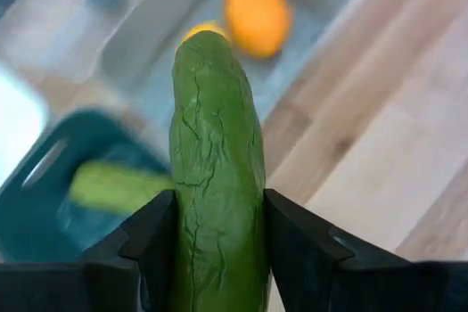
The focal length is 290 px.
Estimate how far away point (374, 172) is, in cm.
27.6
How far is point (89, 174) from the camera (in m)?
0.258
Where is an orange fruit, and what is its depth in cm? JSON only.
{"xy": [257, 9], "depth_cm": 24.8}
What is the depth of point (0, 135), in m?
0.319
